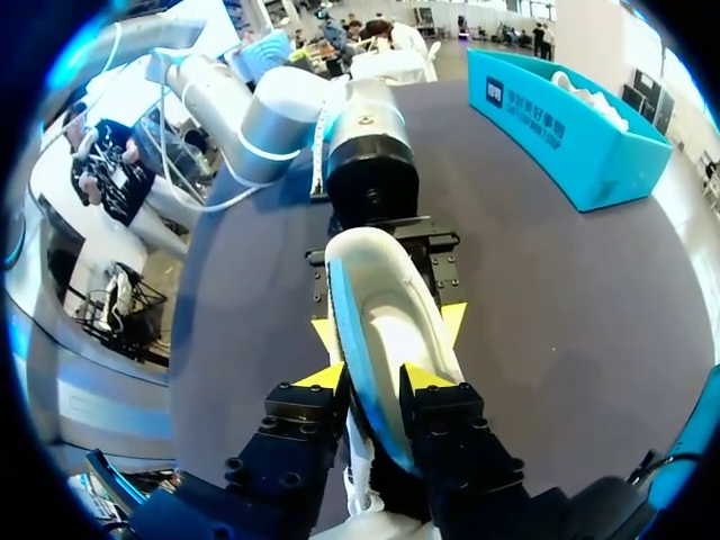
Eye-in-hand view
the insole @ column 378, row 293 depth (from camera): 13.2 centimeters
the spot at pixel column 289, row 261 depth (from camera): 27.9 centimeters
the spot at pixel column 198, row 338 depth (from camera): 25.5 centimeters
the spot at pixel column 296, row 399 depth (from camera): 7.6 centimeters
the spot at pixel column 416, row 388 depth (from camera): 8.7 centimeters
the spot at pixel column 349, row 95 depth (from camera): 23.3 centimeters
